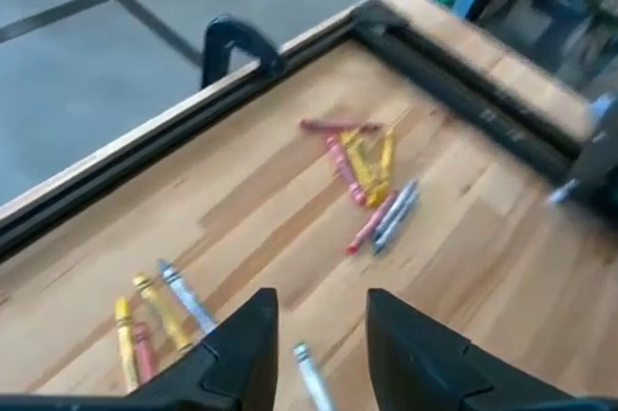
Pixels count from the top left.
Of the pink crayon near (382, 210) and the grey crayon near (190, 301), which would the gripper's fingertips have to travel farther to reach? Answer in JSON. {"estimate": "pink crayon"}
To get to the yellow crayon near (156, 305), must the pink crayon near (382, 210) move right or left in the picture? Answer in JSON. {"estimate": "left"}
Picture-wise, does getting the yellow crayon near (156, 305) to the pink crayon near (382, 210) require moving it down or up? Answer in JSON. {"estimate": "up"}
